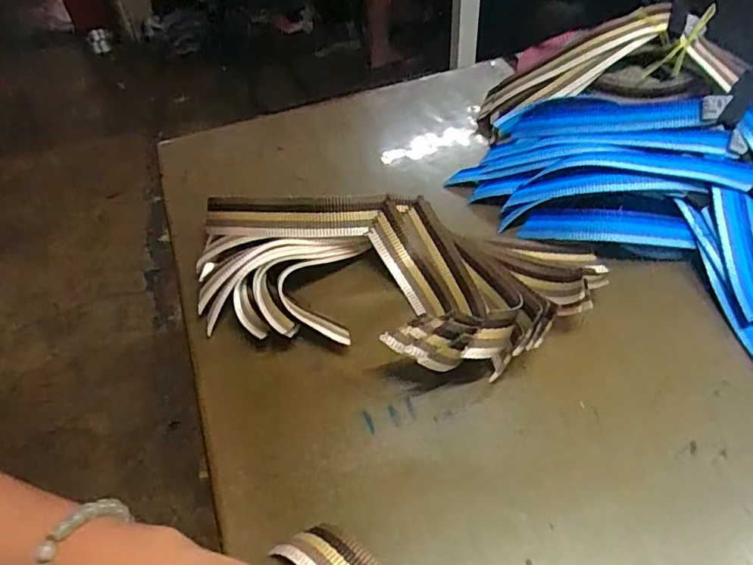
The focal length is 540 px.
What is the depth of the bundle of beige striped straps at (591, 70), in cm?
52.9
